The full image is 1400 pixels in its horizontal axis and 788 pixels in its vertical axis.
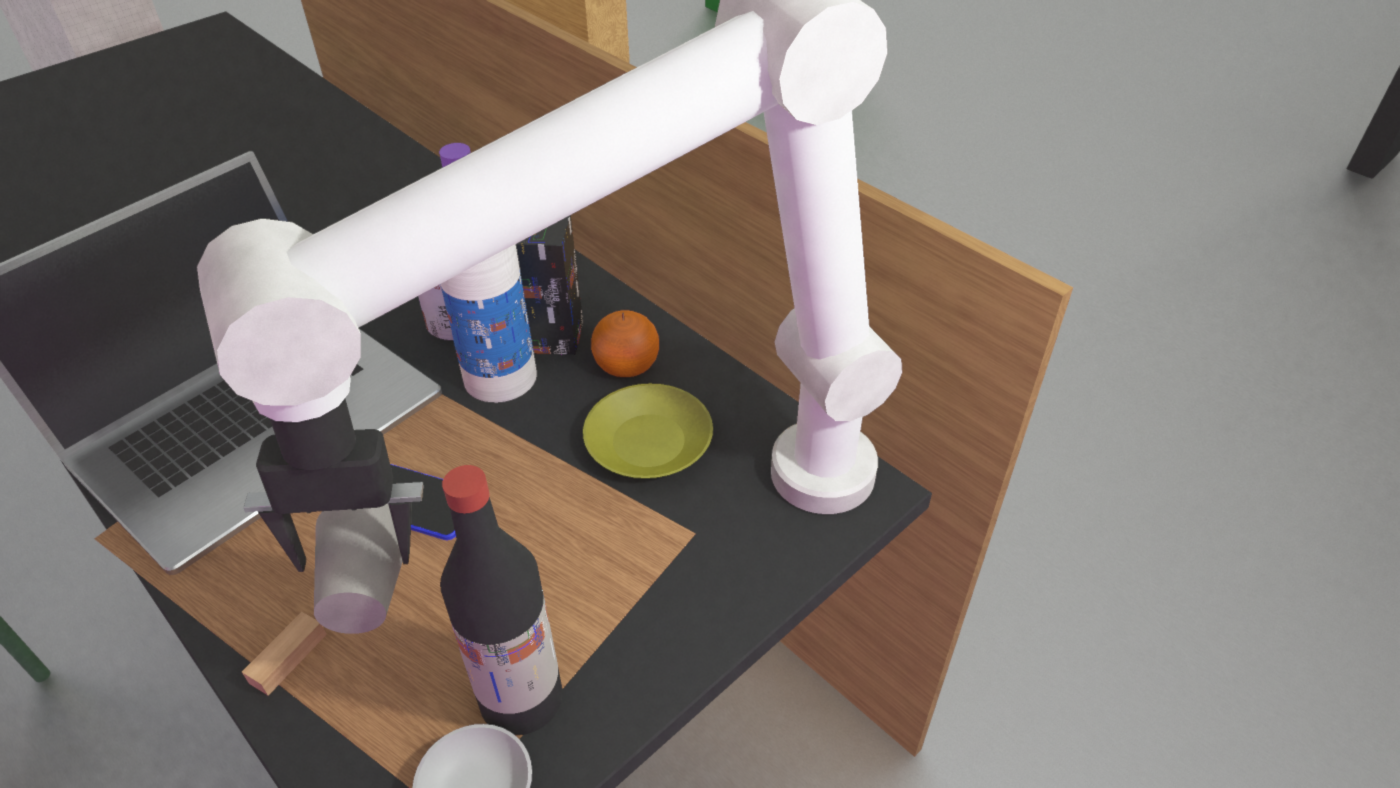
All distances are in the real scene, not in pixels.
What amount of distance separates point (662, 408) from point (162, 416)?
576mm

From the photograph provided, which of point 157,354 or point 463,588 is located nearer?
point 463,588

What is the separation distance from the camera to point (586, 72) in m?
1.436

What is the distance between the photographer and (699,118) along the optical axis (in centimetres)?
67.3

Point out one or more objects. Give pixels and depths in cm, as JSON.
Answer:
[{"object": "laptop", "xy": [153, 366], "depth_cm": 114.3}, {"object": "bottle", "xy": [498, 612], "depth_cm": 74.5}]

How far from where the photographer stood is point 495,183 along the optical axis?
646mm

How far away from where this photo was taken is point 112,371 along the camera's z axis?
1.112 metres

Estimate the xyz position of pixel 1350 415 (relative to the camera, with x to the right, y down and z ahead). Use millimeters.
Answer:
(1529, 51, 2326)

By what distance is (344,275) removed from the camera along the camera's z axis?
634 millimetres

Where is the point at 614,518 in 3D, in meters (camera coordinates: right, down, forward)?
(-0.091, 0.132, 1.049)

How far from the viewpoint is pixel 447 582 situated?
2.462ft

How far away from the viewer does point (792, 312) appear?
37.87 inches

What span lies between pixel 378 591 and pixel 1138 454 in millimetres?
1905

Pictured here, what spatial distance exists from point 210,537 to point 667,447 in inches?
19.10

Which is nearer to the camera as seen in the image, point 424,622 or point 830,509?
point 424,622

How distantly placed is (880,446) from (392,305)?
845mm

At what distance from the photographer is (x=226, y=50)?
72.40 inches

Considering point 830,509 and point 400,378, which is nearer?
point 830,509
